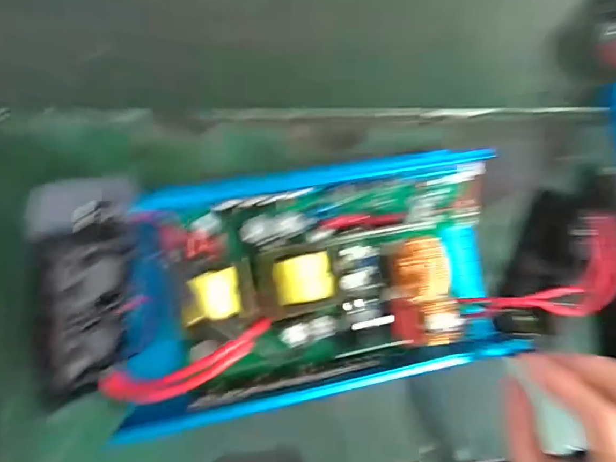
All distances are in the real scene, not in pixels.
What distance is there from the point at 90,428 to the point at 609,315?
15.93 inches

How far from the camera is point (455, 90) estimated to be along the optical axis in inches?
21.27

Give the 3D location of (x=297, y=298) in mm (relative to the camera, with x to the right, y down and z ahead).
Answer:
(-7, 44, 262)

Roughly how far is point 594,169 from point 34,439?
0.47 metres

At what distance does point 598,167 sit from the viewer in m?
0.34

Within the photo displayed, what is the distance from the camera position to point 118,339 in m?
0.24

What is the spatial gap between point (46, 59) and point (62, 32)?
0.112 feet

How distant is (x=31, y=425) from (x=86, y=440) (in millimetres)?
36

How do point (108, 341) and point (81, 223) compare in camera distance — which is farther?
point (108, 341)

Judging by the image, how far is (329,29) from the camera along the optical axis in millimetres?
560

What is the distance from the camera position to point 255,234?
10.07 inches

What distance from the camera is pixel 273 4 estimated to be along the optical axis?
541mm

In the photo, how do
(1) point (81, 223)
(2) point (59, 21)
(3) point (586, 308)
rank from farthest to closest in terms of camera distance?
(2) point (59, 21) → (3) point (586, 308) → (1) point (81, 223)

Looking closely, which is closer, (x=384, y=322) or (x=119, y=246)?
(x=119, y=246)

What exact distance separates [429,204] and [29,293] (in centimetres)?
25.9

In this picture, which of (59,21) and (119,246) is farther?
(59,21)

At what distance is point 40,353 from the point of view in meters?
0.22

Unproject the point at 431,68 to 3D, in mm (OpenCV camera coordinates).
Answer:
(166, -218, 545)

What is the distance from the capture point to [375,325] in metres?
0.29

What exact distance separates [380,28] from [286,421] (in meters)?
0.50

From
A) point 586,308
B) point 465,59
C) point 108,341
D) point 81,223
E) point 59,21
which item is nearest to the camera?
point 81,223

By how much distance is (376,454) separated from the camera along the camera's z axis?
41.1 cm

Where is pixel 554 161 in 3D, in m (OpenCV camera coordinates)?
(0.221, -0.062, 0.363)
